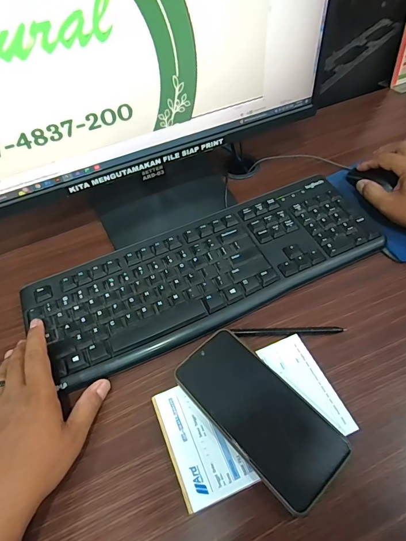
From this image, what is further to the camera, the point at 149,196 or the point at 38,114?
the point at 149,196

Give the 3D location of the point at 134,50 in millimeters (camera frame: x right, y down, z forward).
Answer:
(-71, -228, 361)

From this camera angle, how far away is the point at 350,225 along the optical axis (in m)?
0.449

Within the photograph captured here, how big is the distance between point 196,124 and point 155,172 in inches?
4.20

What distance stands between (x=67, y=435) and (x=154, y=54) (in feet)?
1.269

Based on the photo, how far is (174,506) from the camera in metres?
0.300

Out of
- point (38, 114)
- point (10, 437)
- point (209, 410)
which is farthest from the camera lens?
point (38, 114)

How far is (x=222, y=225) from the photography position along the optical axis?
1.525 feet

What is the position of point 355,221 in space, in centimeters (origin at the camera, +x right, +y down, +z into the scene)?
(19.7, -6.3, 45.1)

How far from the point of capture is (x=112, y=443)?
33.8 cm

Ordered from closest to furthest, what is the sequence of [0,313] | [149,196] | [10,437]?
[10,437]
[0,313]
[149,196]

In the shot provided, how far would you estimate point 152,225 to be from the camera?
19.42 inches

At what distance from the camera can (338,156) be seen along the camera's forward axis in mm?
610

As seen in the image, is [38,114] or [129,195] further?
[129,195]

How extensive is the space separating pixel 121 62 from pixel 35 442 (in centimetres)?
37.0

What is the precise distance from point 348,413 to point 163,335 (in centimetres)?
20.1

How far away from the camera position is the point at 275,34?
0.412 m

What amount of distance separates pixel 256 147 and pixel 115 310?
351 mm

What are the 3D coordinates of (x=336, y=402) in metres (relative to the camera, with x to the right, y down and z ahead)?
(0.128, 0.128, 0.337)

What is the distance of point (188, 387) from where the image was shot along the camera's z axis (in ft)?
1.123

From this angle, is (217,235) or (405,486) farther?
(217,235)

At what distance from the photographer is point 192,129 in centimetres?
44.9

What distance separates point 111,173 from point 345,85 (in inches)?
20.31
